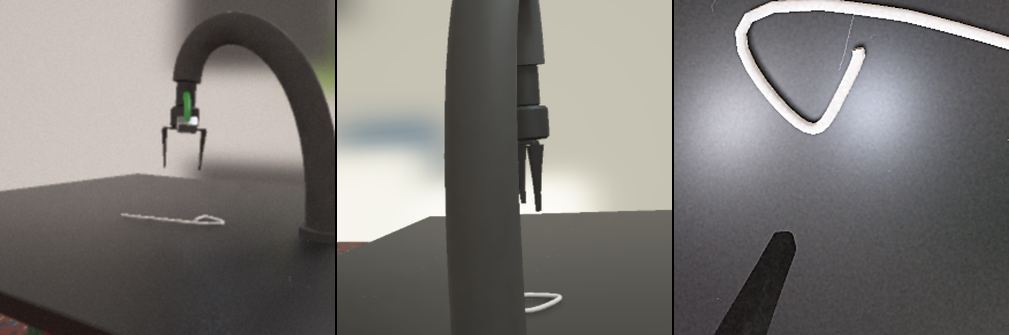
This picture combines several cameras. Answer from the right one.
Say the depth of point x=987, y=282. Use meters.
The camera is 0.266 m from point x=987, y=282.
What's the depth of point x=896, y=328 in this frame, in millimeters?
It's roughly 302 mm from the lens.
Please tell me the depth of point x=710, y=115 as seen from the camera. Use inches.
9.4 in, roughly.
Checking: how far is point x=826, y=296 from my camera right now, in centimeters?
Maybe 29.5 cm.
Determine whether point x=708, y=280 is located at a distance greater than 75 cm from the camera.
Nope.
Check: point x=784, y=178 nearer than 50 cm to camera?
Yep.
